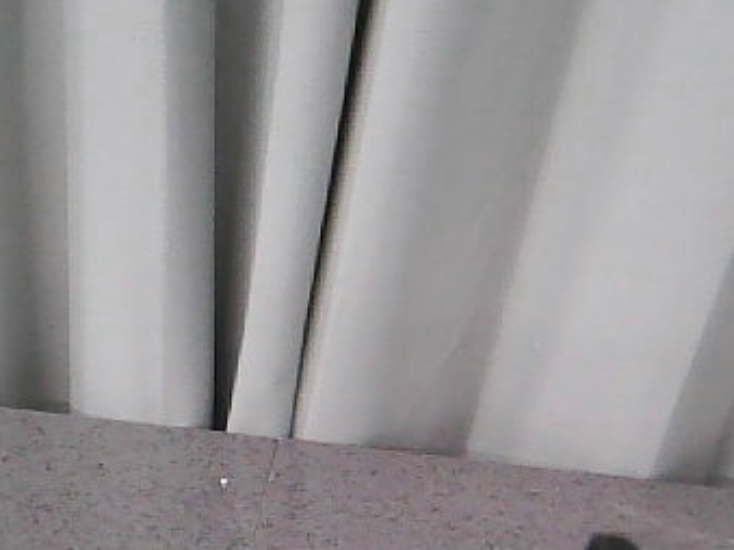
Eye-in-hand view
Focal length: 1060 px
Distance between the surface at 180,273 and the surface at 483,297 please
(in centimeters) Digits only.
18.5
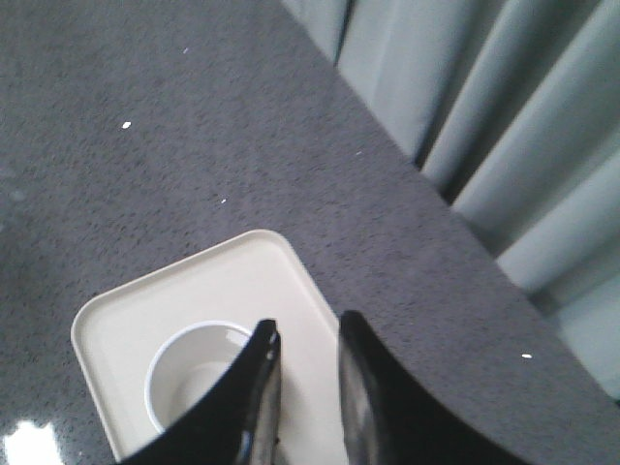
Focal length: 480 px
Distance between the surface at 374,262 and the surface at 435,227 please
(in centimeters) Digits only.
9.5
